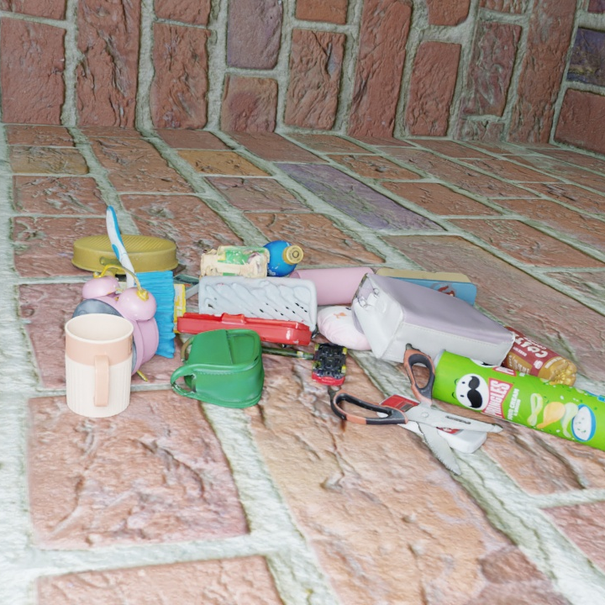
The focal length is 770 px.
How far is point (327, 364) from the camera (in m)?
1.09
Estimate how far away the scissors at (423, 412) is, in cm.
97.2
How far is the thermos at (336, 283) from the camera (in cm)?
138.0
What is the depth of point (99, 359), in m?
0.90
